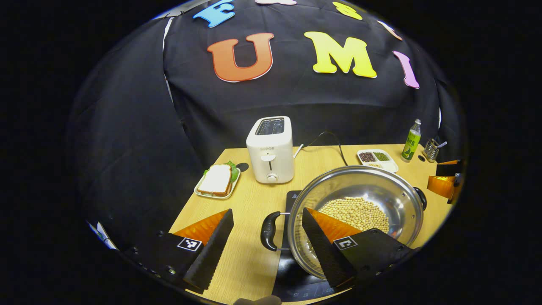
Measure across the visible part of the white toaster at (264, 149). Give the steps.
Actual size ≈ 10.4 cm
Edges: (248, 151), (292, 148)
Apparent size = √((292 − 248)² + (151 − 148)²) = 44 px
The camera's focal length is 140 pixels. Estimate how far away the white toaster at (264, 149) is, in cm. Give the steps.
Distance from the camera = focal length × actual size ÷ apparent size = 140 × 10.4 ÷ 44 = 33.1 cm
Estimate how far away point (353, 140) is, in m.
0.580
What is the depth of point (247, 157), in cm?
51.8
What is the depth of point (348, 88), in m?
0.444
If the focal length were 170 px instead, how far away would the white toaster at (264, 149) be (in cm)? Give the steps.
Distance from the camera = focal length × actual size ÷ apparent size = 170 × 10.4 ÷ 44 = 40.2 cm
